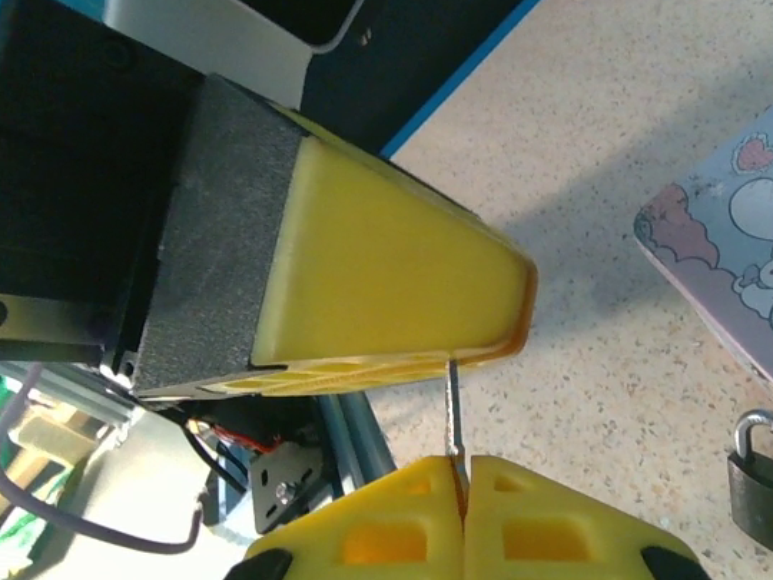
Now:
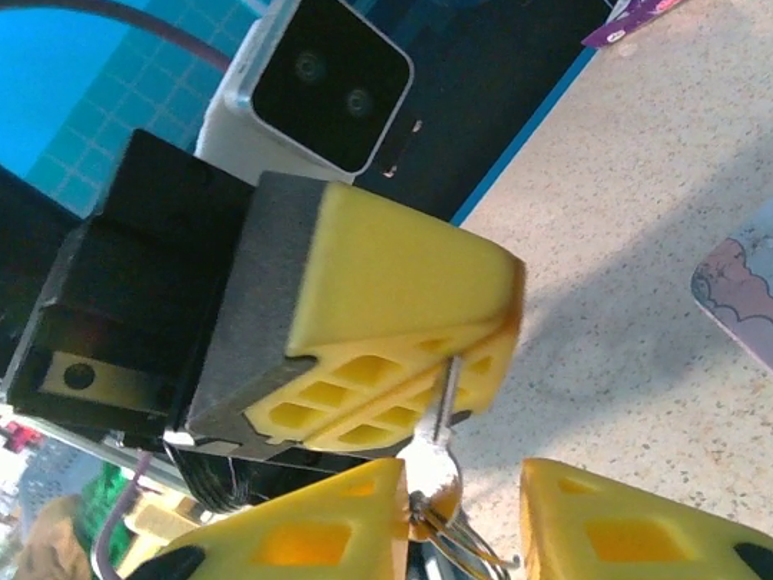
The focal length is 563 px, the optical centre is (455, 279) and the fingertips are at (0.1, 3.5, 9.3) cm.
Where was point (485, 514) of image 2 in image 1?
[405, 436]
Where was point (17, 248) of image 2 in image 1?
out of view
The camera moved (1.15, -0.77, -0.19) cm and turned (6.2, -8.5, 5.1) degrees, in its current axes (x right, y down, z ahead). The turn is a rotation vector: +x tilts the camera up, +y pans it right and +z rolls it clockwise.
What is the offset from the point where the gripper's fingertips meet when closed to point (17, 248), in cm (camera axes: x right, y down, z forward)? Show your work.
In image 1: out of view, so can't triangulate
Depth ≈ 16.7 cm
Right of the camera ≈ -13.2 cm
Down from the camera ≈ -0.9 cm
From the fingertips = (right, down, depth) − fingertips = (-13.2, -0.9, 16.7) − (0.1, 3.5, 9.3) = (-13.3, -4.4, 7.4) cm
Between the fingers? no
